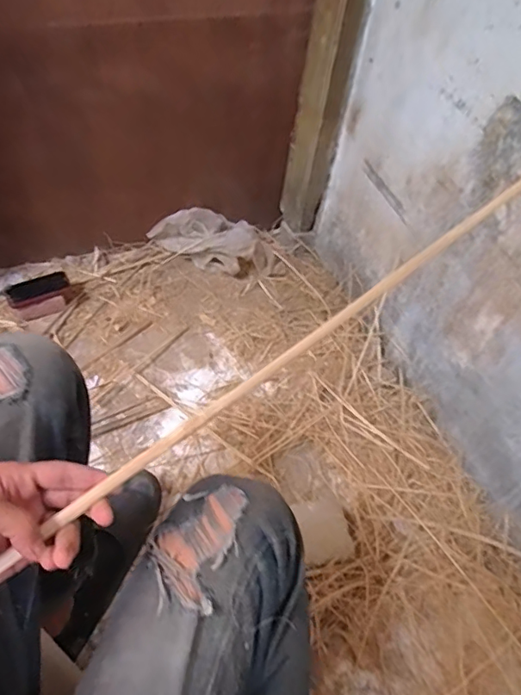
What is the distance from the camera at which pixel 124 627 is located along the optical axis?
0.399 meters

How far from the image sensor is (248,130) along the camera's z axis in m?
1.284

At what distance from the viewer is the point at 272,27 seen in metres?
1.107

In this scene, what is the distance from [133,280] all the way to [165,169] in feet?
0.913

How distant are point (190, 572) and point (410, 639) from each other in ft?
1.863

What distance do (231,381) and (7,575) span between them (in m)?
0.748

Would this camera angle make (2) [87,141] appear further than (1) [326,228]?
No

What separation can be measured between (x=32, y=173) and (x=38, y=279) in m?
0.244

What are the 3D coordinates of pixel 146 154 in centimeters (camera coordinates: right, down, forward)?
(-26.4, -44.1, 124.6)

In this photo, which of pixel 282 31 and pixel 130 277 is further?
pixel 130 277

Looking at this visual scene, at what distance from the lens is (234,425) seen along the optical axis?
1012 mm

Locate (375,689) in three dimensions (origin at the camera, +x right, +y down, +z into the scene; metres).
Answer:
(0.173, 0.515, 0.759)

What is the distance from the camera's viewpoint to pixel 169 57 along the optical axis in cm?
109.4

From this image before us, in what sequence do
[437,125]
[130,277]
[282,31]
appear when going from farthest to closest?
1. [130,277]
2. [282,31]
3. [437,125]

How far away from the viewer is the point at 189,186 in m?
1.343

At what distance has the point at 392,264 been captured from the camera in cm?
107.8

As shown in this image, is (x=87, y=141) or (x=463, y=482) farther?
(x=87, y=141)

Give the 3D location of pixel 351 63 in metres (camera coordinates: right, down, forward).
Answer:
(0.175, -0.546, 1.081)

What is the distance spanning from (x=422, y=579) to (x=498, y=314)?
1.436 ft

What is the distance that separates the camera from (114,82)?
1.105m

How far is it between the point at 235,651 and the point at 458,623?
602 millimetres

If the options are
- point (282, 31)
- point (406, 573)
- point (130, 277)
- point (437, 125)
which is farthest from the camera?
point (130, 277)

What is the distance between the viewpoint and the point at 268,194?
1.412 m
